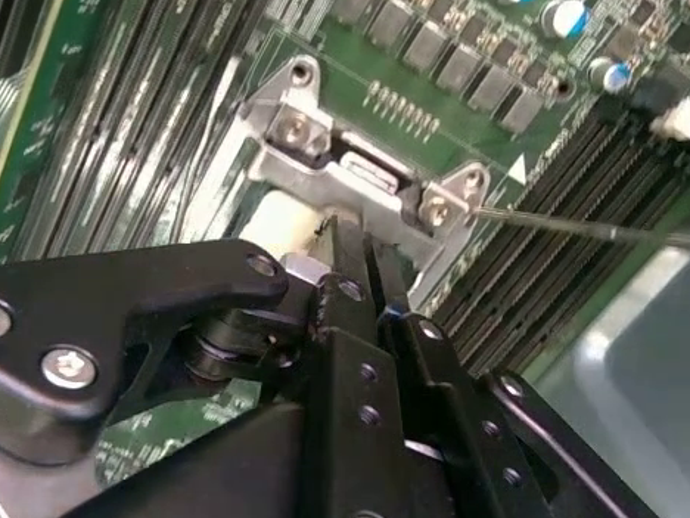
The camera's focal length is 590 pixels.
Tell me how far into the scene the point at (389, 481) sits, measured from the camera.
Around 0.071 m
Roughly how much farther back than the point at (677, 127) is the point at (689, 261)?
Around 0.032 m
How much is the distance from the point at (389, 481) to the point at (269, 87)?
Around 0.114 m
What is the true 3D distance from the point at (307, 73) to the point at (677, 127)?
Around 0.093 m
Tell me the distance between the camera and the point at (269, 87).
Around 0.155 m
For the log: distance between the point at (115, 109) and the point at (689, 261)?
Around 0.172 m
